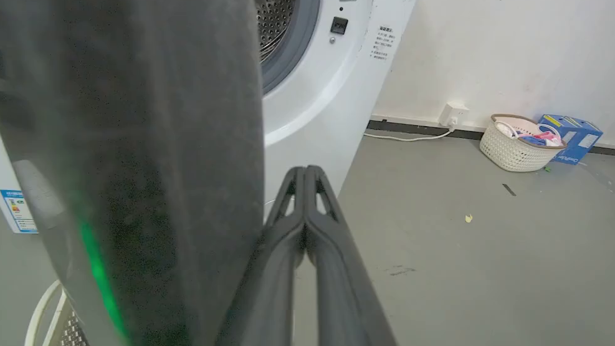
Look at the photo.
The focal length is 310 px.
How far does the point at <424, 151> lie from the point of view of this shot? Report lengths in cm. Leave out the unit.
119.6
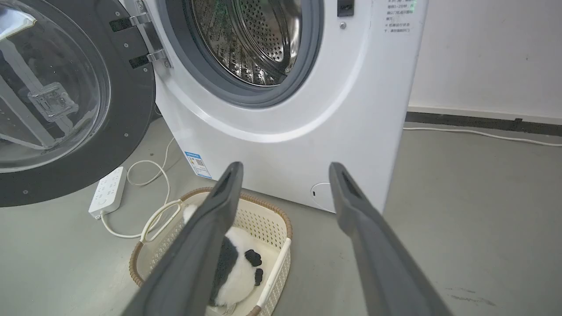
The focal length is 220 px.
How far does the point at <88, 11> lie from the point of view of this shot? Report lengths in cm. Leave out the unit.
36.7
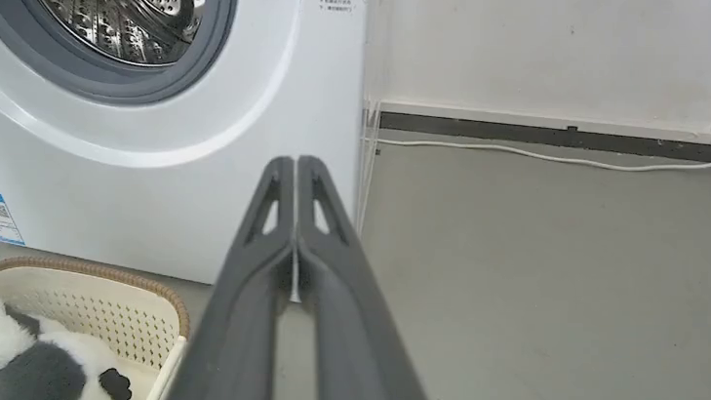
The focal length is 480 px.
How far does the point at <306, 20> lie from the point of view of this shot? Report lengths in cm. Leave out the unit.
42.9
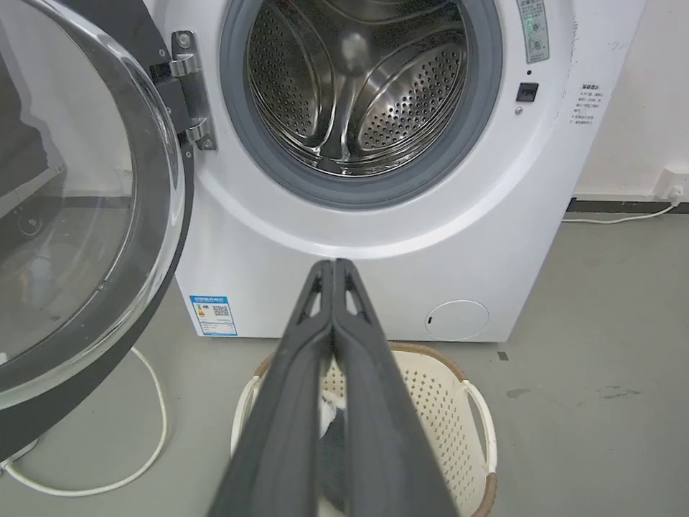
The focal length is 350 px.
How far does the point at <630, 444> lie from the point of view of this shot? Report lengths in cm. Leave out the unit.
56.0
